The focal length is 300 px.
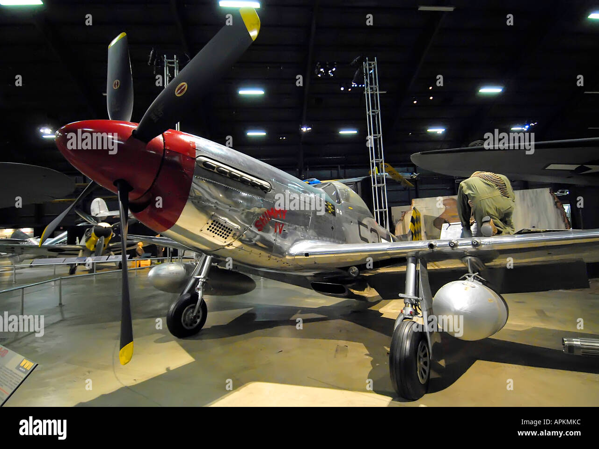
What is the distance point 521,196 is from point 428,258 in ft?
35.1

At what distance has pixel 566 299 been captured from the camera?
18.1ft

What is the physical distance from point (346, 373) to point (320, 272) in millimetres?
1279

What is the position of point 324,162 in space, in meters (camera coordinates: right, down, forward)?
(1.57, -3.90, 18.73)

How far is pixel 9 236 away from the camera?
15.9 metres

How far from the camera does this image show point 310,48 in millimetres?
10947

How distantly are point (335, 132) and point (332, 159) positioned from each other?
252 cm

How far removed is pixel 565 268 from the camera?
2845mm

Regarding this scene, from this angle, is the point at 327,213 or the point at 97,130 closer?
the point at 97,130

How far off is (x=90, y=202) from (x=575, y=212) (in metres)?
25.7

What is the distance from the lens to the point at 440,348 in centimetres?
309

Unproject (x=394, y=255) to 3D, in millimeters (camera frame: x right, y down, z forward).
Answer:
(828, 267, 2604)

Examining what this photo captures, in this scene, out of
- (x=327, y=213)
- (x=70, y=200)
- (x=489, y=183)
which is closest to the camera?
(x=489, y=183)

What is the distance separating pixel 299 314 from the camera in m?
4.77

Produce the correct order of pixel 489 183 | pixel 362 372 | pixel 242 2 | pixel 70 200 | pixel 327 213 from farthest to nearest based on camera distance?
pixel 70 200 > pixel 242 2 > pixel 327 213 > pixel 489 183 > pixel 362 372

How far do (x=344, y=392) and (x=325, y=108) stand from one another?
14.0 m

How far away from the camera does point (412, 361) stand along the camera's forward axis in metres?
2.03

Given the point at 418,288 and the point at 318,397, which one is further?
the point at 418,288

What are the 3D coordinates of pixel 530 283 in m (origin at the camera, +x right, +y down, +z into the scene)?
(2.36, 0.61, 3.06)

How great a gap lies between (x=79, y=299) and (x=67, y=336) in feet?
9.76

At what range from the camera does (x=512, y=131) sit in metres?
15.2

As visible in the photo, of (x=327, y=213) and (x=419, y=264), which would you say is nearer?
(x=419, y=264)

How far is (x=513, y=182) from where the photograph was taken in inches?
789
